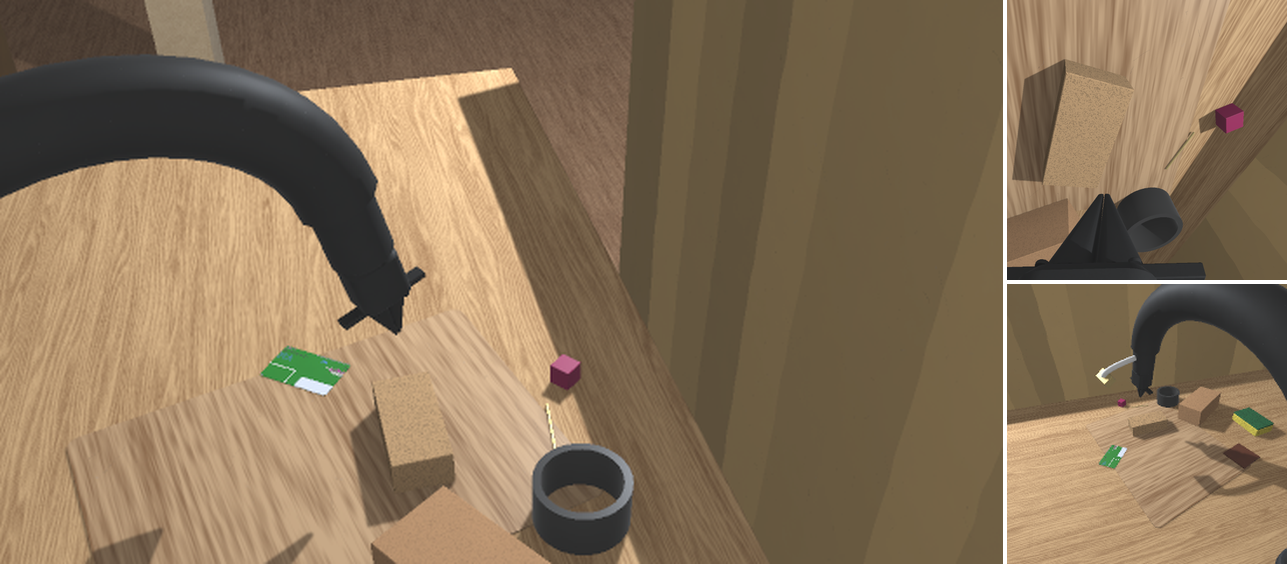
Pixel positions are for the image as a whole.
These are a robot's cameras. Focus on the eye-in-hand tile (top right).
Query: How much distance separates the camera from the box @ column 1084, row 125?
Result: 20.0 cm.
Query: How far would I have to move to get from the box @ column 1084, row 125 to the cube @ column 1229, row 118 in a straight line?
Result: 17.2 cm.
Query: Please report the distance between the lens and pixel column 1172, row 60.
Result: 23.3 cm.
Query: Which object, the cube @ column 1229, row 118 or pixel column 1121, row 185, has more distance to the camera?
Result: Pixel column 1121, row 185.
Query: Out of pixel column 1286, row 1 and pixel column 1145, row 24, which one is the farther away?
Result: Pixel column 1286, row 1.
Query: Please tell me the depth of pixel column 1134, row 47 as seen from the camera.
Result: 21.3 cm.
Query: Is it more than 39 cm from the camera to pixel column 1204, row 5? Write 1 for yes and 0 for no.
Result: 0
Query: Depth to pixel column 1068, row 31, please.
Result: 18.7 cm.
